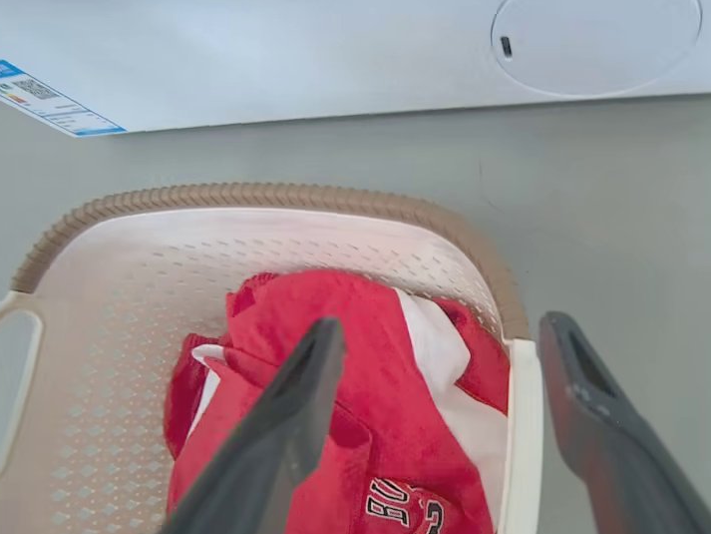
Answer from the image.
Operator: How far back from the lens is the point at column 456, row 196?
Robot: Close to 0.315 m.
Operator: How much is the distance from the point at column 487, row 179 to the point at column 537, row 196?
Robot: It comes to 0.036 m.
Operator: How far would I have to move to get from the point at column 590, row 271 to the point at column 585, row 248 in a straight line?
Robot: Looks like 0.015 m.
